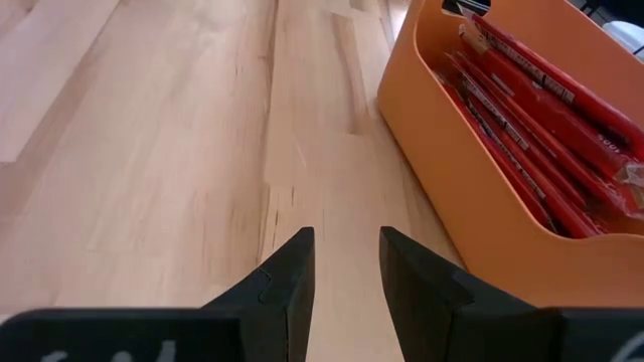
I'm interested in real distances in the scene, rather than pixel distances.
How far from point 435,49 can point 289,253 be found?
0.955 ft

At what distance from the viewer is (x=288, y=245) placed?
0.088 metres

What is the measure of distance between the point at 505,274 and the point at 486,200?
46mm

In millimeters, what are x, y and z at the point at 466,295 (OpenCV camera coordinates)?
(28, 22, 63)

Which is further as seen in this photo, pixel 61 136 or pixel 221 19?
pixel 221 19

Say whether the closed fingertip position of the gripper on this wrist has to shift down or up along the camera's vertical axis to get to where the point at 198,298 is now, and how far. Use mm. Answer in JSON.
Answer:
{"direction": "down", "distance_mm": 42}

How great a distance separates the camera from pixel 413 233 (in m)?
0.241

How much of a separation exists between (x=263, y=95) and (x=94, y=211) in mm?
151

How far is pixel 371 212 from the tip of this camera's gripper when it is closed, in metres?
0.133

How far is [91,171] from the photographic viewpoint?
0.189 m

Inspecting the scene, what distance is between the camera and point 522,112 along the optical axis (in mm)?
239

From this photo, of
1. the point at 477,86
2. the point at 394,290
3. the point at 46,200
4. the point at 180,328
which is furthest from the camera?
the point at 477,86

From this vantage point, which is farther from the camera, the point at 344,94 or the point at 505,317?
the point at 344,94

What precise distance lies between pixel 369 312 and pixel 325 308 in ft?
0.092

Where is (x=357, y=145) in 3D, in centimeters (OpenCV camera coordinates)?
(3.1, -3.1, 27.5)

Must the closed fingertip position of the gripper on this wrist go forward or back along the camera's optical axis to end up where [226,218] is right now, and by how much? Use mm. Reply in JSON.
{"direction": "forward", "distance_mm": 91}

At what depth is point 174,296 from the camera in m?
0.167

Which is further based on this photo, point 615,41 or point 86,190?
point 615,41

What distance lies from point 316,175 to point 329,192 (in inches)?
0.65

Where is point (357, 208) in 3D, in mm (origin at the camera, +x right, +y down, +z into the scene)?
(26, 19, 237)

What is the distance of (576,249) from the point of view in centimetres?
15.8

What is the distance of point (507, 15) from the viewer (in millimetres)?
307

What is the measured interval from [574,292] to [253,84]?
0.847 feet

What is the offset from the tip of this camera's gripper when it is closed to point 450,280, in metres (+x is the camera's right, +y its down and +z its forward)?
(0.017, 0.002, -0.040)

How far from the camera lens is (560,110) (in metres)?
0.221

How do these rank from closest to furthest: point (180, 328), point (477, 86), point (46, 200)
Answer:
point (180, 328), point (46, 200), point (477, 86)

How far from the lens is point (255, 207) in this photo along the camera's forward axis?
21.0cm
